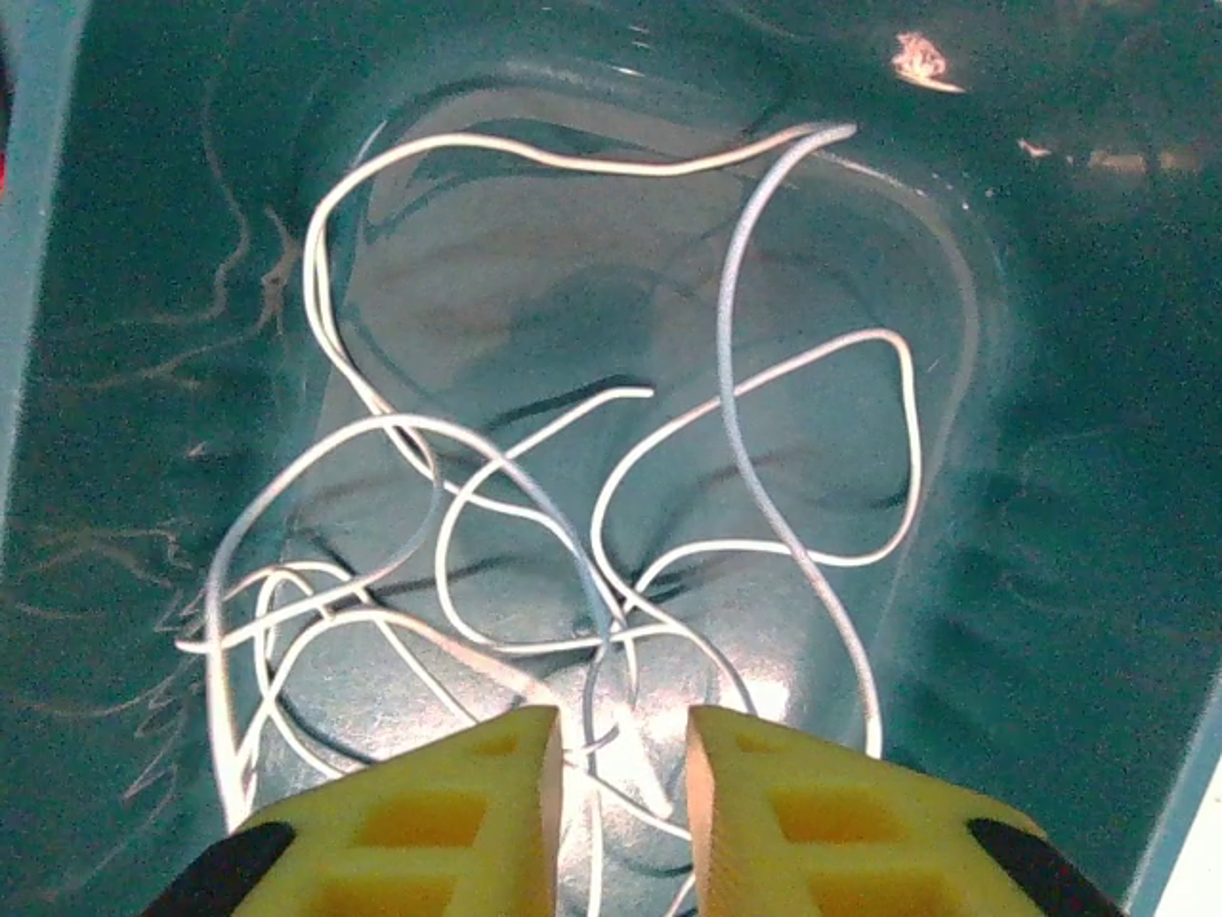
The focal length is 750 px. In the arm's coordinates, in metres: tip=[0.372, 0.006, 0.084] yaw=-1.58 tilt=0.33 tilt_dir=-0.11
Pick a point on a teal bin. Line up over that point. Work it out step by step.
Teal bin: at (1024, 211)
Going straight down, the gripper lands at: (612, 592)
Offset right in the image: about 0.075 m
Offset up in the image: about 0.075 m
Image right, in the arm's axes = (cos(yaw), sin(yaw)) = (cos(-1.58), sin(-1.58)) = (-0.009, -1.000)
Image up, in the arm's axes = (-sin(yaw), cos(yaw)) = (1.000, -0.009)
Move = offset right * image right + offset up * image up = 0.075 * (-0.009, -1.000) + 0.075 * (1.000, -0.009) = (0.074, -0.076) m
Target = tip + move = (0.372, 0.006) + (0.074, -0.076) = (0.446, -0.070) m
Distance to move = sqrt(0.074^2 + (-0.076)^2) = 0.106 m
Lined up before moving (within 0.02 m)? 0.106 >= 0.02, so no
